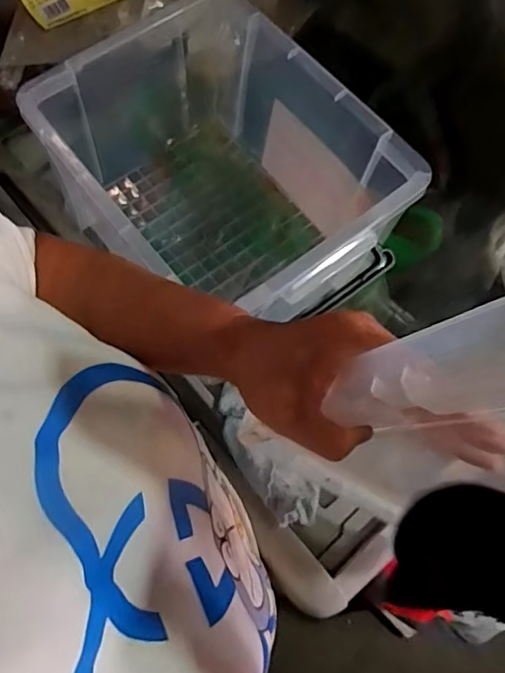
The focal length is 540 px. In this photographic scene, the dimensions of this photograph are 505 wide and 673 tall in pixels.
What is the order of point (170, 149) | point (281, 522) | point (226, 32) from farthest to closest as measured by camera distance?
point (170, 149) → point (226, 32) → point (281, 522)

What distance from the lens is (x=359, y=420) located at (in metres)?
0.273

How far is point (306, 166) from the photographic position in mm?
672

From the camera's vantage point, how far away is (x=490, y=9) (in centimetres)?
66.0

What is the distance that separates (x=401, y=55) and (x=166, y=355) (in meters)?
0.667

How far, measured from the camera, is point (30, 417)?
0.236m

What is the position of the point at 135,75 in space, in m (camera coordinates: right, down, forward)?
(-0.147, -0.312, 0.627)

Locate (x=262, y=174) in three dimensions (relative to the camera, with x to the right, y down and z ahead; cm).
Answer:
(0.4, -21.4, 71.6)

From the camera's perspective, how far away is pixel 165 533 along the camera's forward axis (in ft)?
0.908

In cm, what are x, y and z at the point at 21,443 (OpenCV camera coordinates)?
(-10.4, 4.7, 22.6)

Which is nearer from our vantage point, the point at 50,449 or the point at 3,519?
the point at 3,519

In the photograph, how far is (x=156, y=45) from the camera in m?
0.598

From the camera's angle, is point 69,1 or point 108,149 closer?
point 69,1

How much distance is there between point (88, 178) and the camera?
49.7 centimetres

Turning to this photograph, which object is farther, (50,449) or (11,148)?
(11,148)

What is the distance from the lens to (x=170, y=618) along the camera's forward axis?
258mm

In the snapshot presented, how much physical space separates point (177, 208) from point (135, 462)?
47.9 cm

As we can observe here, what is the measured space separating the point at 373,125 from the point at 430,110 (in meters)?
0.363

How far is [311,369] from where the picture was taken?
278 mm

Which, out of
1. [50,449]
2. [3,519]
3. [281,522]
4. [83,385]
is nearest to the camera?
[3,519]

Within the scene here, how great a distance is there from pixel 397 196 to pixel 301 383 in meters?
0.284

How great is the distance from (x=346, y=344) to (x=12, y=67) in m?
0.621

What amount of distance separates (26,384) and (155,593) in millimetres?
119
